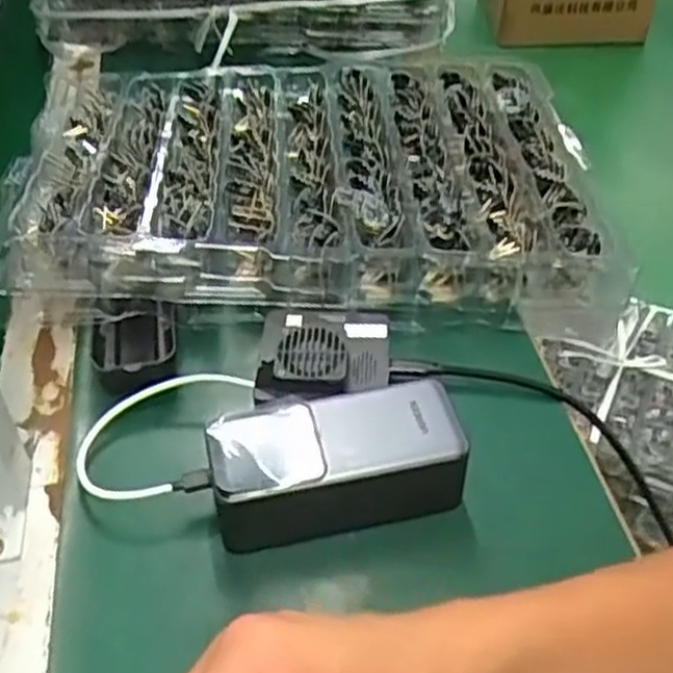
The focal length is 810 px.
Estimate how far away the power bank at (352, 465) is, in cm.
43.1
